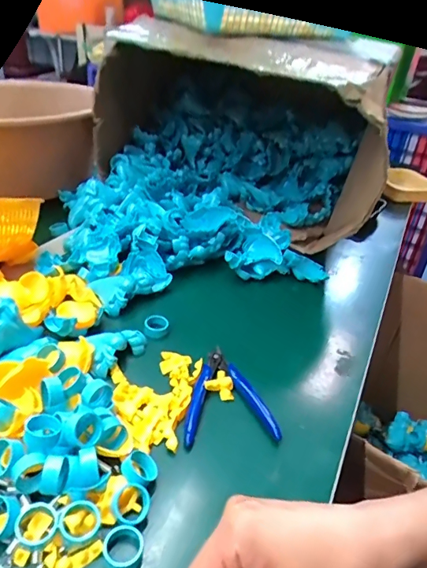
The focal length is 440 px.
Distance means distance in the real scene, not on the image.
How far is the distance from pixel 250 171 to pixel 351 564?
637 mm

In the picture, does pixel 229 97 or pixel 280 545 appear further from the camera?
pixel 229 97

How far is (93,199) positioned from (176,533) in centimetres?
47.1

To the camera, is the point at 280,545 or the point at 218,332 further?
the point at 218,332

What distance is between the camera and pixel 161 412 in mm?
375

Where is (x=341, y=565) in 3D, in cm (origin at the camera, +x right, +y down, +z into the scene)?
(6.7, 14.7, 23.0)

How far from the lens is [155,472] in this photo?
32.8cm

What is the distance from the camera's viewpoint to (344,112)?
0.646 m

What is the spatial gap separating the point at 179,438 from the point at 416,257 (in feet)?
5.339

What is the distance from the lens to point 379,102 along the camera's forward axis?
509mm

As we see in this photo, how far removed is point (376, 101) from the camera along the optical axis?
0.509 meters

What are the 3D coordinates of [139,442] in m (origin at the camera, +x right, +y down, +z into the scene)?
(-0.059, 0.126, 0.348)

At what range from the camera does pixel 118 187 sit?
2.113ft

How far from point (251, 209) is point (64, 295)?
1.231ft

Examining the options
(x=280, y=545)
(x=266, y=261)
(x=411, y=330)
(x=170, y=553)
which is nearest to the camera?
(x=280, y=545)

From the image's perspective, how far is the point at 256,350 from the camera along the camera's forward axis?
24.34 inches

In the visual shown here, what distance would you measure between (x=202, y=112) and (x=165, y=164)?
132 millimetres

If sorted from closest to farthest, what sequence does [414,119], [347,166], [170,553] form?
[170,553] < [347,166] < [414,119]

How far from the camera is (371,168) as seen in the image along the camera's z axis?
1.767 feet

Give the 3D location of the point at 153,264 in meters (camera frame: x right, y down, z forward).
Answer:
(-0.073, -0.023, 0.532)

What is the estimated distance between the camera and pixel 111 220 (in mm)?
599

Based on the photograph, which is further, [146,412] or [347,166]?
[347,166]

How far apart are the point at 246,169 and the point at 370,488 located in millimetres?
524
